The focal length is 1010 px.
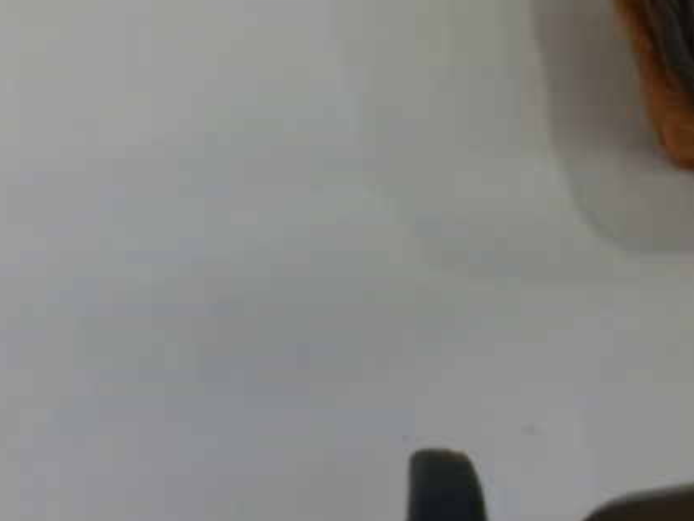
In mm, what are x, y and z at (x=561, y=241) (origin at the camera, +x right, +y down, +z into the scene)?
(111, -10, 526)

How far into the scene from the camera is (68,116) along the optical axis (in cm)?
56.6

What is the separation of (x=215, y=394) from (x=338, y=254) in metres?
0.097

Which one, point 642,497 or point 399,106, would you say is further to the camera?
point 399,106

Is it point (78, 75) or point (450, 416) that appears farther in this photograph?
point (78, 75)

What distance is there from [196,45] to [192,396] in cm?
21.1

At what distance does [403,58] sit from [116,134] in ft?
0.546

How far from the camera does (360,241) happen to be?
0.529 m

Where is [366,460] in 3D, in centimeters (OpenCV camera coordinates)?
(0.9, 9.6, 47.9)

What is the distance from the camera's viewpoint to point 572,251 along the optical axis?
52.3 centimetres

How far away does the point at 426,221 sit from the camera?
1.747ft

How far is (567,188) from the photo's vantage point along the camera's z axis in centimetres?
53.8

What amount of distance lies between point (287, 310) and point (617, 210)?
0.589 feet

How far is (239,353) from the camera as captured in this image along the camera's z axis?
0.504 metres

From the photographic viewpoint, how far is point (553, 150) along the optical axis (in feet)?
1.798

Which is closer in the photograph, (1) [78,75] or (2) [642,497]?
(2) [642,497]

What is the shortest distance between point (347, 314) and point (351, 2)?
19.5 cm

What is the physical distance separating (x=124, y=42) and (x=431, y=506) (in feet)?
1.708

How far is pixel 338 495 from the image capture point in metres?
0.473

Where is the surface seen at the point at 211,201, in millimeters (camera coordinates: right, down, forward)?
(-73, -32, 541)

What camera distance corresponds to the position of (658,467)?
0.474m
